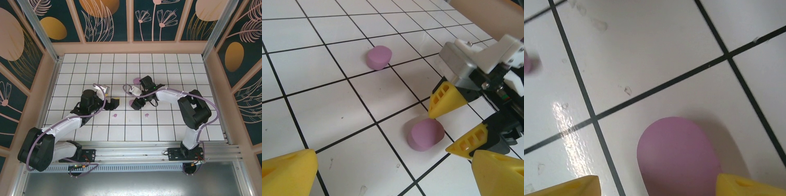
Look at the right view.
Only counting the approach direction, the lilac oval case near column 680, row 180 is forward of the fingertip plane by 10 millimetres.
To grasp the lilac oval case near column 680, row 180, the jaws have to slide right.
